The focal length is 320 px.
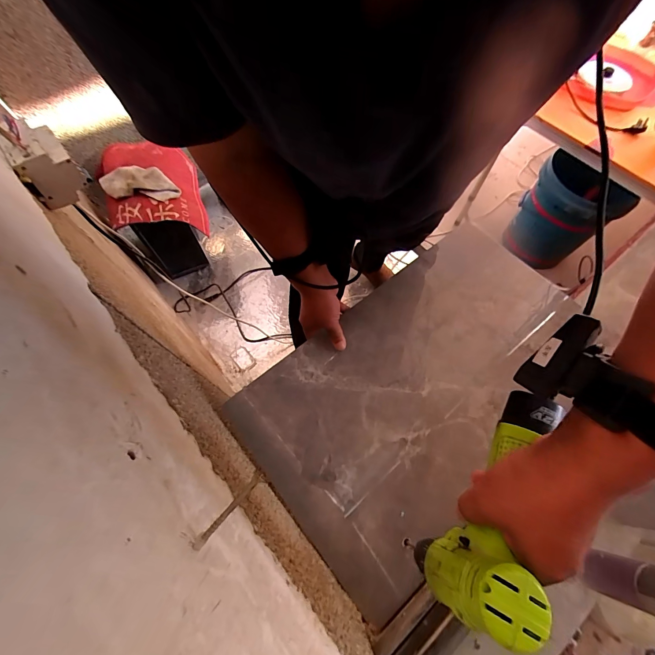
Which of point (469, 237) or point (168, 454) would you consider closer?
point (168, 454)

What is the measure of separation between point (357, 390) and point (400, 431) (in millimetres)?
90

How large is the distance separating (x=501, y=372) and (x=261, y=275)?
3.340 feet

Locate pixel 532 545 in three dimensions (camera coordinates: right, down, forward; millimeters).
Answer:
(141, 151, 222)

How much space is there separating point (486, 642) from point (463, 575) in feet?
0.899

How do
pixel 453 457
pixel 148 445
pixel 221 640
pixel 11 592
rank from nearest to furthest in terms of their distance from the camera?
1. pixel 11 592
2. pixel 221 640
3. pixel 148 445
4. pixel 453 457

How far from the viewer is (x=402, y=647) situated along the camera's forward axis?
1.159ft

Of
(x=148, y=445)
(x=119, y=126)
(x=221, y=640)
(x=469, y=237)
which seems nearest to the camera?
(x=221, y=640)

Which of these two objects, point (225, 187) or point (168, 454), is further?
point (225, 187)

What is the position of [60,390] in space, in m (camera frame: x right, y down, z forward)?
(-0.140, 0.033, 0.168)

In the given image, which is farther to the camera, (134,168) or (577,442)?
(134,168)

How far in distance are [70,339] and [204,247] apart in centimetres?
119.9

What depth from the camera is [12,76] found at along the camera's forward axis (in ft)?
2.633

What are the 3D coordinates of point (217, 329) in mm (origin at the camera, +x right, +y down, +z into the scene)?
(-426, 9, 1243)

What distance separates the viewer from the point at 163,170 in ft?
3.350

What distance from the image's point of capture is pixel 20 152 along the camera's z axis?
42.0 cm

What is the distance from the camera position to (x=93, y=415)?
7.06 inches

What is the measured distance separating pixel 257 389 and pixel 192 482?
11.72 inches

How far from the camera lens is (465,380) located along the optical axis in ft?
1.721

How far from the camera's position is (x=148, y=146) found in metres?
1.072

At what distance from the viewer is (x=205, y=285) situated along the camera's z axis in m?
1.311

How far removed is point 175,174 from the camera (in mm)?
1070

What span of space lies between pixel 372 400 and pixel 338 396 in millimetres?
55
